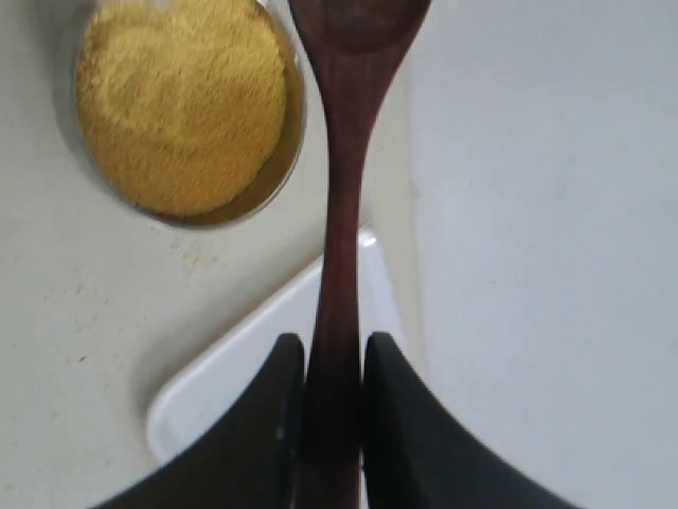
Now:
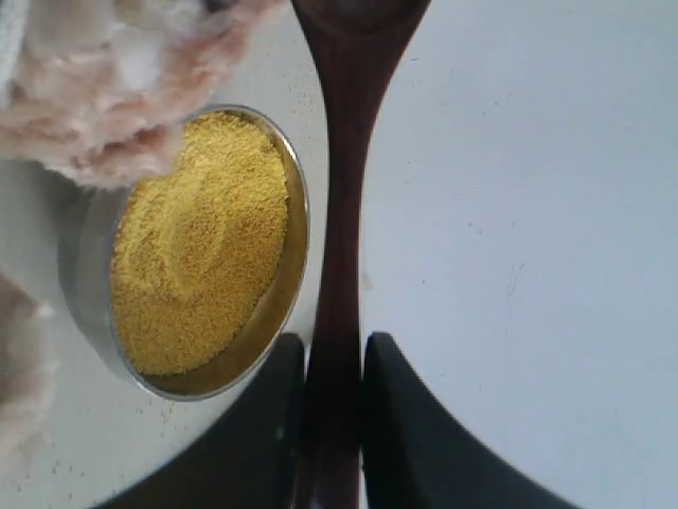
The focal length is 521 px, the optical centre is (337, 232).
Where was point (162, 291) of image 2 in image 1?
[151, 135]
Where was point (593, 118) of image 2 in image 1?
out of view
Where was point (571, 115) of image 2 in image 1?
out of view
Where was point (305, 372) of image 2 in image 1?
on the gripper
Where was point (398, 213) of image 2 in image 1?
[443, 117]
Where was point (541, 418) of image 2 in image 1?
[594, 326]
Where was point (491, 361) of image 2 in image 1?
[540, 267]
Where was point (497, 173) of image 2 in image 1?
[540, 58]
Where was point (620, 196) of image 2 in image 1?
out of view
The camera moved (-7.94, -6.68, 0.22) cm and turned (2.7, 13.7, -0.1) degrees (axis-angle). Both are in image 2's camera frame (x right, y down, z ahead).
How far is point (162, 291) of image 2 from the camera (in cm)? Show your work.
In image 1: (151, 135)
Lens distortion: small
Without the rotation = (151, 135) rotated by (-2.7, -13.7, 0.1) degrees = (-3, 149)
Shift in x = -3 - 162 = -165 px
Pixels from centre = -3 - 337 = -340 px
Depth = (focal length × move right - pixels from centre × move ahead) / shift = (521 × (-7.94) - (-340) × 0.22) / (-165) = (-4136.74 - (-74.8)) / (-165) = -4061.94 / (-165) = 24.6 cm
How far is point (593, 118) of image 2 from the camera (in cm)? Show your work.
In image 1: out of view, so can't triangulate
Depth ≈ 39.9 cm
